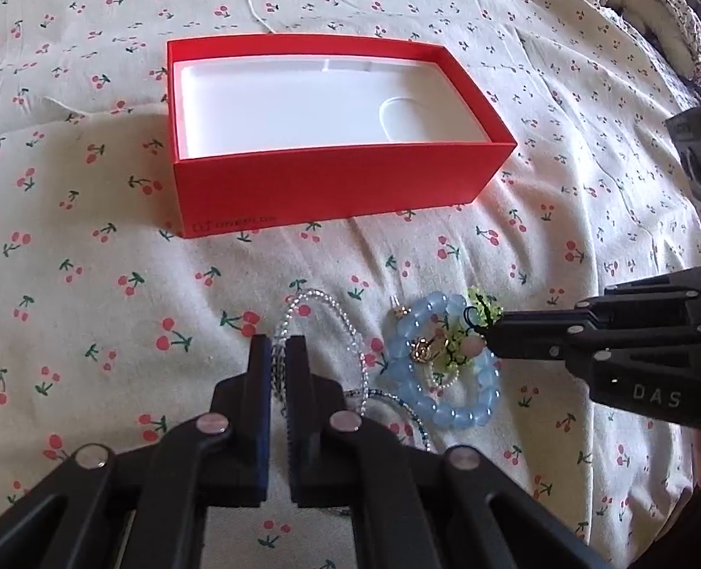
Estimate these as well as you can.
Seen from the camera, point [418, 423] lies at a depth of 7 inches.
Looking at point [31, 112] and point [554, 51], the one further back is point [554, 51].
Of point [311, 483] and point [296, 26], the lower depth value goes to point [311, 483].
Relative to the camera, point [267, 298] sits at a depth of 7 inches.
